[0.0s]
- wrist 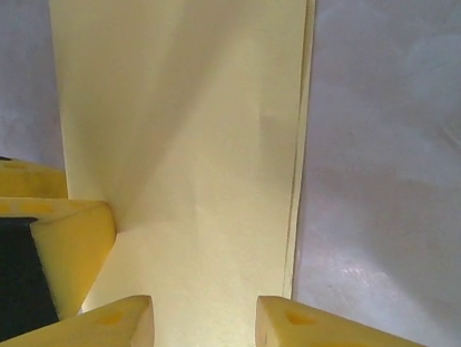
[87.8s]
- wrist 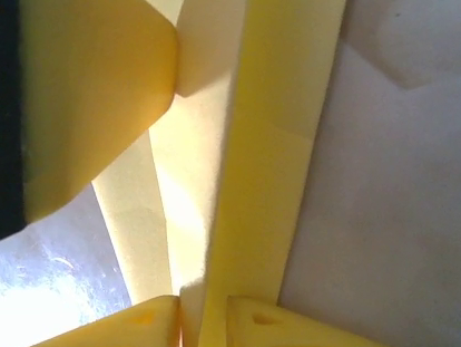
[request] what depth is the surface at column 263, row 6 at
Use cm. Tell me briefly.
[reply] Depth: 8cm.
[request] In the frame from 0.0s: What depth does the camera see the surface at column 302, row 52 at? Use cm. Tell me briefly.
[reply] Its depth is about 10cm.
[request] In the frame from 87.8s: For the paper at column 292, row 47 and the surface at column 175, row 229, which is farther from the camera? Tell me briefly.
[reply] It would be the surface at column 175, row 229.
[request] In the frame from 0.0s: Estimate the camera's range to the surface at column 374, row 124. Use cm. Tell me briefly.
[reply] It's about 9cm away.
